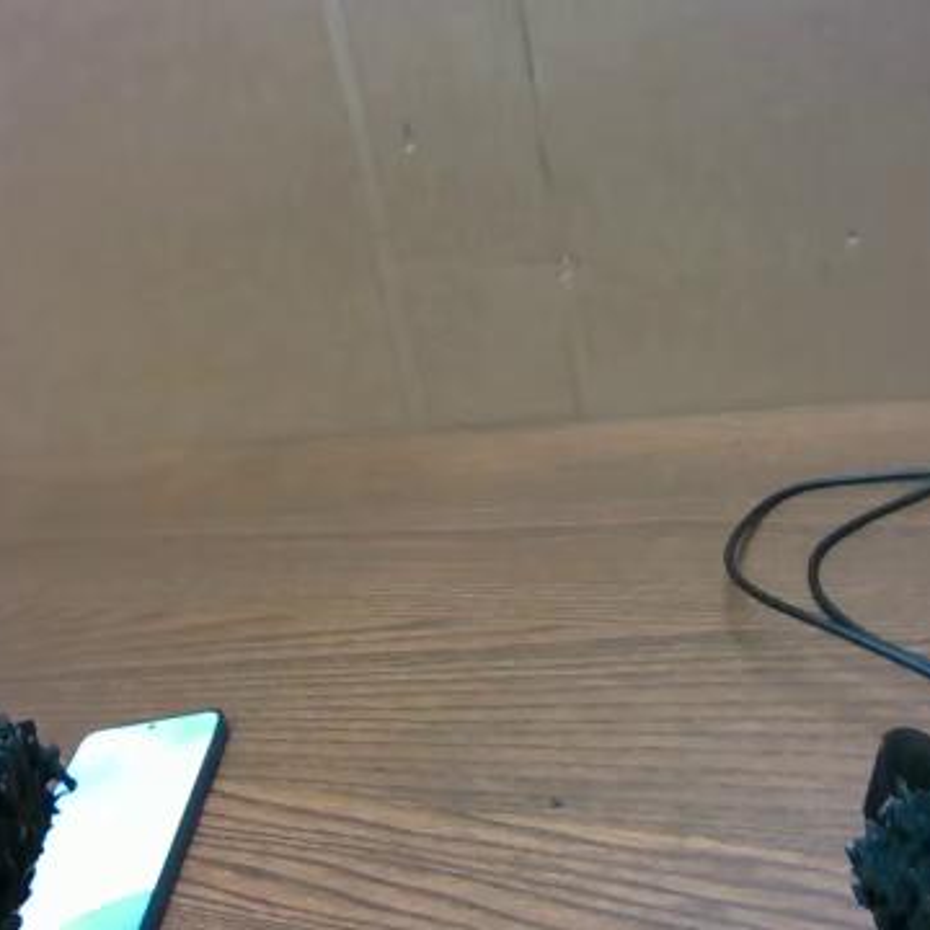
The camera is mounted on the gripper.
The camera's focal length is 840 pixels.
In the left-right direction, how far is the phone from the fingers? In cm, please. Answer in a sentence. Laterally, the phone lies away from the gripper tips by 14.9 cm to the left.
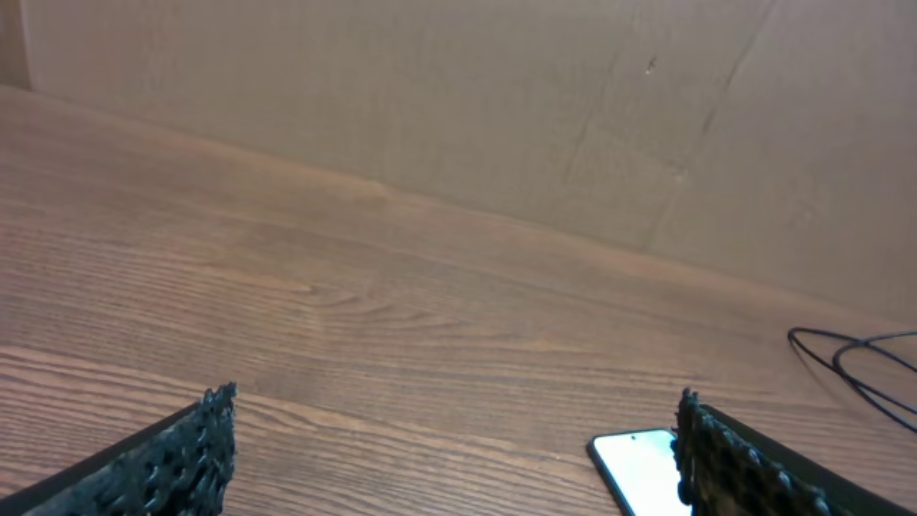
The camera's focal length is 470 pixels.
In the left-right direction, how far is the phone from the fingers? In cm, please. Answer in a sentence. Laterally, the phone lies away from the gripper tips by 11.9 cm to the right.
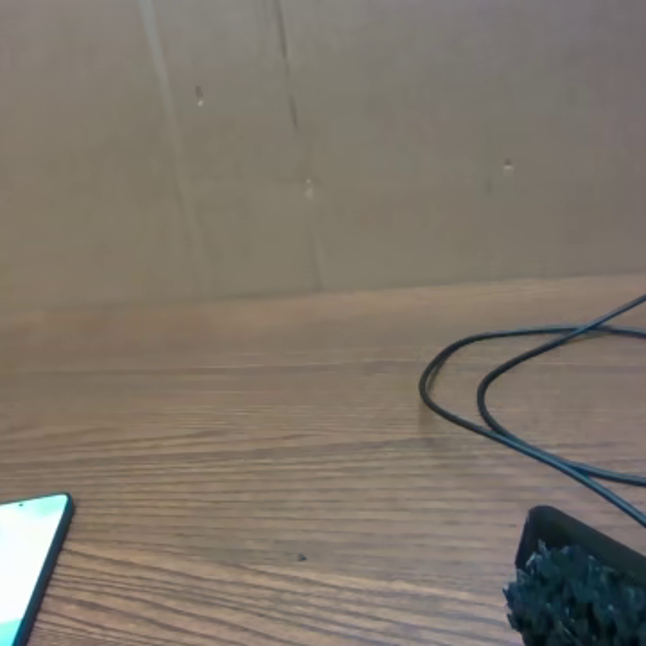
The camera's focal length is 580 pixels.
In the left-right direction, how far is the phone from the fingers? In cm, please. Answer in a sentence. Laterally, the phone lies away from the gripper tips by 14.8 cm to the left.
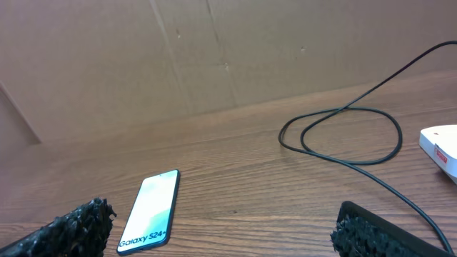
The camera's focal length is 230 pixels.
In the left-right direction, how far is the phone from the fingers? In cm, please. Answer in a sentence. Laterally, the phone lies away from the gripper tips by 11.6 cm to the left.
